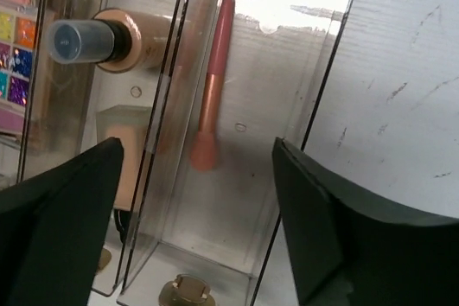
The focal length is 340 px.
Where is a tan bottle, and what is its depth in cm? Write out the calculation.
Pixel: (122, 41)
Edge pixels: (102, 69), (111, 9)
Apparent span = √((111 - 102)² + (69 - 9)²) = 61 px
Actual span ≈ 3.3 cm
Depth = focal length · actual span / apparent span = 340 · 3.3 / 61 = 18.4 cm
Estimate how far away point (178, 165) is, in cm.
25.1
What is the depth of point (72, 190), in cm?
9.7
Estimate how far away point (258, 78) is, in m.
0.226
